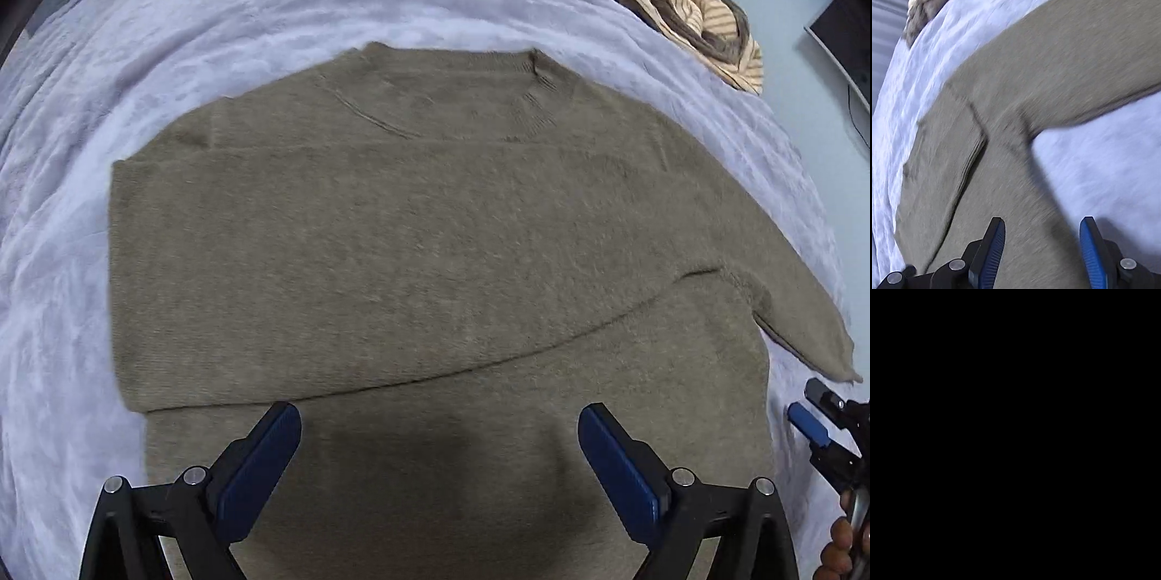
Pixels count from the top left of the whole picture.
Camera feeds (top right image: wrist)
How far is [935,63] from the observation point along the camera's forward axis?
379 millimetres

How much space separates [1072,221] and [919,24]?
69.9cm

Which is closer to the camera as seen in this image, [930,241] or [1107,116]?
[1107,116]

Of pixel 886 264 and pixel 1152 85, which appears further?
pixel 886 264

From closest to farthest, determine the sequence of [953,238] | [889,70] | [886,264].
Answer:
1. [953,238]
2. [886,264]
3. [889,70]

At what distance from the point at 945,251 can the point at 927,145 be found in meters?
0.186

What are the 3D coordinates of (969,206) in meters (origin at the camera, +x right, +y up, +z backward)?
(-0.053, -0.067, -0.230)

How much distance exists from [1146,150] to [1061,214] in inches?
2.75

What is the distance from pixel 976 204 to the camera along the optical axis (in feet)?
0.720

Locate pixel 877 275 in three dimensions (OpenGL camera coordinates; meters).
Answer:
(-0.597, -0.507, -0.630)

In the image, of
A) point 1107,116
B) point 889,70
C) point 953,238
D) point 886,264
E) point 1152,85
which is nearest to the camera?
point 1152,85

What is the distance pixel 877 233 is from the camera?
670mm

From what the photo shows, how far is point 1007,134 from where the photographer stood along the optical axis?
19.9 cm

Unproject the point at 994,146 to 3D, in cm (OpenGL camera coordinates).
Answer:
(-2.2, -0.2, -21.1)

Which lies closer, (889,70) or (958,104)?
(958,104)

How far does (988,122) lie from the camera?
23.1cm

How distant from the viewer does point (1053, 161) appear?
154mm

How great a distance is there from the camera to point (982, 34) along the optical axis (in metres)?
0.265

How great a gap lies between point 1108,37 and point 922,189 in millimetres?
355

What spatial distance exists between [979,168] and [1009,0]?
21.2 cm

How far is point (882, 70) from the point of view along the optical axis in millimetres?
1429

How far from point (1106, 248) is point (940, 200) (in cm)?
25.9

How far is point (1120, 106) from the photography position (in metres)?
0.120
